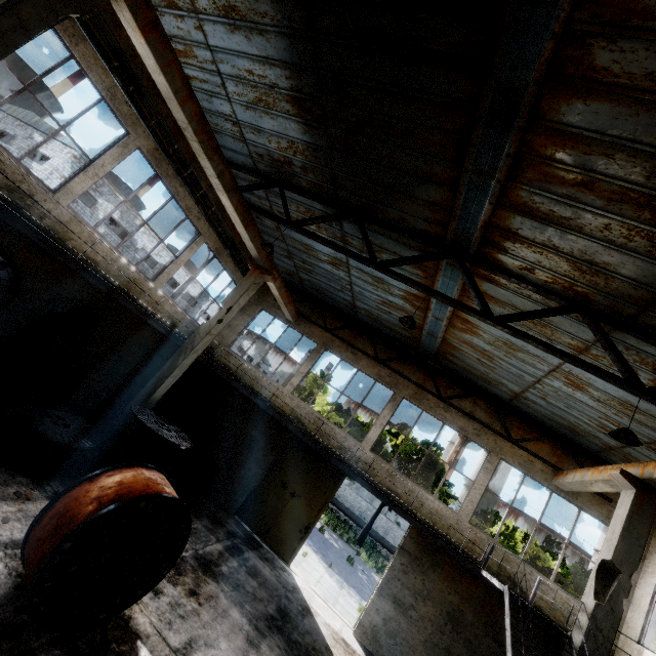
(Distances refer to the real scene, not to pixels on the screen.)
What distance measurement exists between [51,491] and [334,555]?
16824mm

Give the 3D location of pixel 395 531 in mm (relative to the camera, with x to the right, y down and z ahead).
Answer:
(6313, 19133, 30844)

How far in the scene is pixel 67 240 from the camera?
9.16m

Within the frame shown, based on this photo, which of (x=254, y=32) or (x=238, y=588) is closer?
(x=254, y=32)

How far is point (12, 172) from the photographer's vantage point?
7613mm

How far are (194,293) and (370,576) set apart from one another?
37525mm

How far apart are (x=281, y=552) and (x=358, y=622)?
333 cm

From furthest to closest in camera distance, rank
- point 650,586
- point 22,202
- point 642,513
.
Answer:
point 650,586 > point 22,202 > point 642,513

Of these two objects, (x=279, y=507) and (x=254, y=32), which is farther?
(x=279, y=507)

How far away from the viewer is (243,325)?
16.4m

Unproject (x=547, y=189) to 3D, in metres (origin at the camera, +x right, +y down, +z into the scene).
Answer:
(3.76, -2.38, 5.61)

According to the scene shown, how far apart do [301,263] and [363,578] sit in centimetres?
1805

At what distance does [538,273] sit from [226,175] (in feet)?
26.2

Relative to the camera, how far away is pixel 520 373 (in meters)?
10.7

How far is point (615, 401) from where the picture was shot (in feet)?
29.0

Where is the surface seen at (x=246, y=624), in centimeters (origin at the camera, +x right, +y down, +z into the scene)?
(-184, 671, 741)

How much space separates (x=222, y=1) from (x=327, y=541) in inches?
968

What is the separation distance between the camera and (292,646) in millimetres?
7867

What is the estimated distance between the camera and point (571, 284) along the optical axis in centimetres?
682

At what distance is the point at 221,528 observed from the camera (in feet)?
36.0

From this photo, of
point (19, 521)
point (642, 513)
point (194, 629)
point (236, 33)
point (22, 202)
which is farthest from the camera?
point (22, 202)

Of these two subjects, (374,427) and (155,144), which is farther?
(374,427)

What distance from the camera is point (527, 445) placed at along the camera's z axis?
1222cm
